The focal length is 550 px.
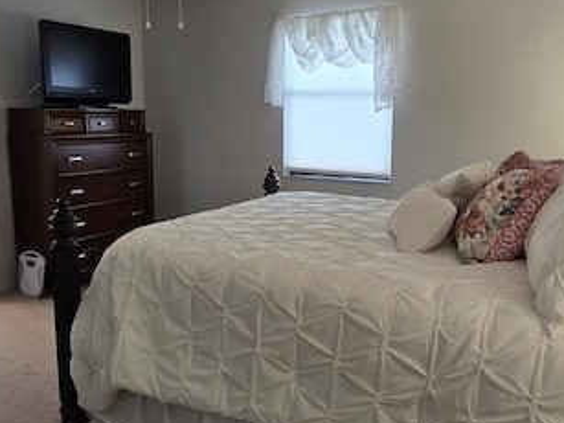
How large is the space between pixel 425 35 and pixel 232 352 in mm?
2655

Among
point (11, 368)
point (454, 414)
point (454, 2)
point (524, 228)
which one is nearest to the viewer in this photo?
point (454, 414)

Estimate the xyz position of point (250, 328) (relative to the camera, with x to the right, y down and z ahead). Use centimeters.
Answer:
(-10, 36, 174)

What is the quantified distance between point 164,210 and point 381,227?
2962 mm

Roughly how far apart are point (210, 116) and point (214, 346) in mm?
3001

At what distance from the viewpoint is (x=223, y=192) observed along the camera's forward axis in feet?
15.1

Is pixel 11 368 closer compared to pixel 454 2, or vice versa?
pixel 11 368

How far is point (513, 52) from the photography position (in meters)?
3.36

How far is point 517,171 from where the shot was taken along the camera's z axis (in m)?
1.99

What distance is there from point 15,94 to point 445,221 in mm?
3170

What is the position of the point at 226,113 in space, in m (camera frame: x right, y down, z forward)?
(-0.44, -0.79, 4.45)

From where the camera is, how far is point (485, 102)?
3.48 metres

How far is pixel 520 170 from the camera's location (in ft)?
6.72

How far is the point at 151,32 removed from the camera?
4.71 metres

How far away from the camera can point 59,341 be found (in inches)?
86.2

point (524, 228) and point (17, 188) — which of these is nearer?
point (524, 228)

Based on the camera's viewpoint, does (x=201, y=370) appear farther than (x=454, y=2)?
No

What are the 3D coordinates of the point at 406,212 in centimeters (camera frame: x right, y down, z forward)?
(47, 0, 211)

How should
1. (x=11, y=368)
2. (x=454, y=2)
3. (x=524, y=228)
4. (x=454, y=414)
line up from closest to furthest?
(x=454, y=414) → (x=524, y=228) → (x=11, y=368) → (x=454, y=2)

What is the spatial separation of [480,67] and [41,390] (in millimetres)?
3053

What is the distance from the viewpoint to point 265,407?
1709 mm

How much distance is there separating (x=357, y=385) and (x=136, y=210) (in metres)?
3.06

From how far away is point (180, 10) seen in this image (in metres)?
4.47
